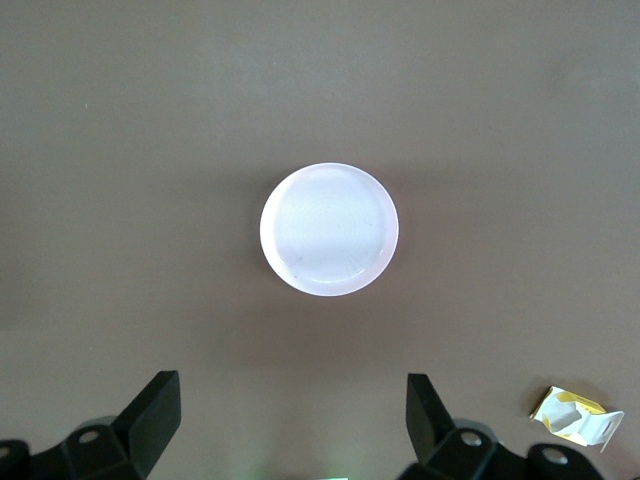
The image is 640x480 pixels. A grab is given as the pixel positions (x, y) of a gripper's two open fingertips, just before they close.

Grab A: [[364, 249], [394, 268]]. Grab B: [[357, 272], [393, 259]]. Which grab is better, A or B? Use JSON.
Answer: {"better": "A", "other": "slips"}

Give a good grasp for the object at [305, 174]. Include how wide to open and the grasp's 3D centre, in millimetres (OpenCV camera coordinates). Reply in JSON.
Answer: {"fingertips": [[367, 248], [385, 276]], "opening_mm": 50, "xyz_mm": [77, 30, 548]}

